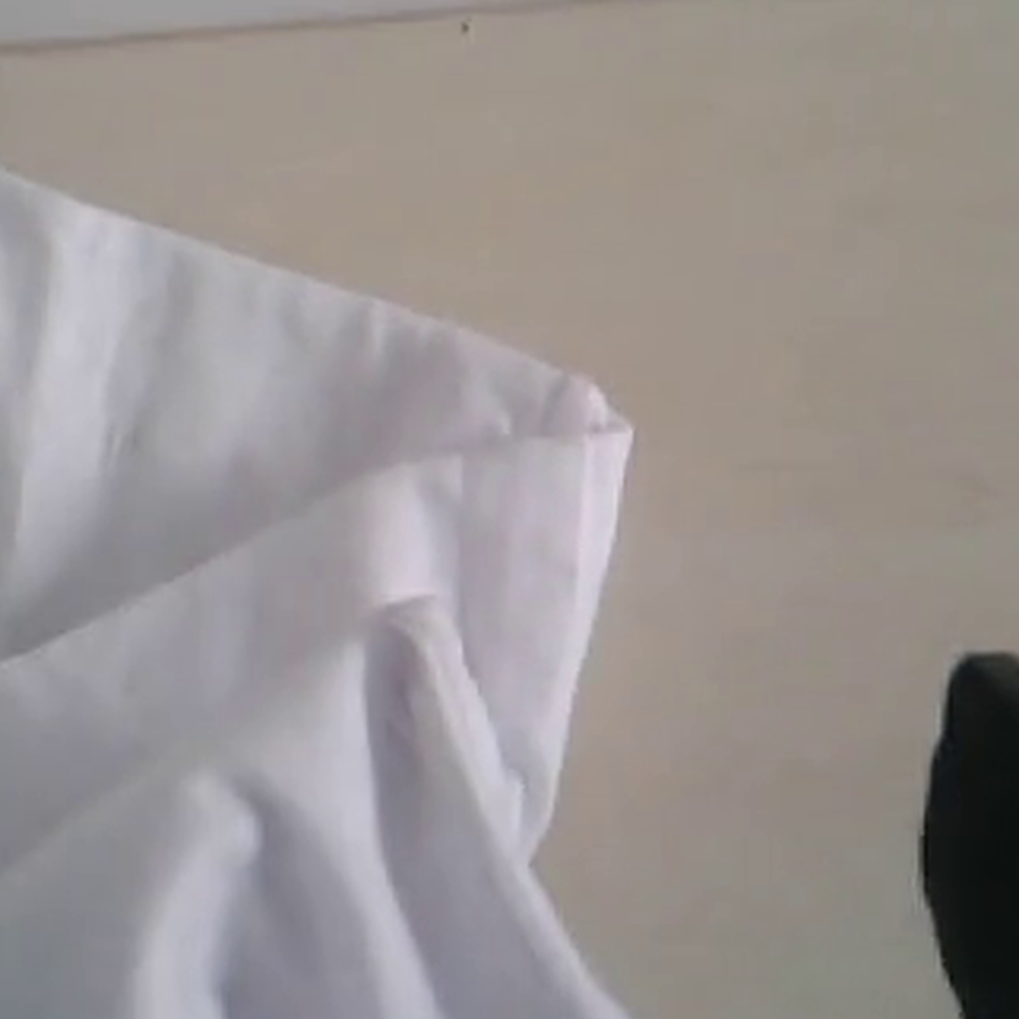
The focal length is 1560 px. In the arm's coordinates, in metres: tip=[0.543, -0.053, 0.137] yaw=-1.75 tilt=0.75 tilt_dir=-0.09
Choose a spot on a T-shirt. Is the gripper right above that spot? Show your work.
T-shirt: at (213, 549)
Where the gripper would land: (481, 898)
Gap right in the image ≈ -0.047 m
Gap up in the image ≈ 0.060 m
Image right, in the arm's axes = (cos(yaw), sin(yaw)) = (cos(-1.75), sin(-1.75)) = (-0.178, -0.984)
Image up, in the arm's axes = (-sin(yaw), cos(yaw)) = (0.984, -0.178)
Move = gap right × image right + gap up × image up = -0.047 × (-0.178, -0.984) + 0.060 × (0.984, -0.178) = (0.067, 0.036) m
New position = tip + move = (0.543, -0.053) + (0.067, 0.036) = (0.610, -0.017) m
Distance to move = √(0.067² + 0.036²) = 0.076 m
Lined up (within 0.02 m)? 0.076 ≥ 0.02, so no
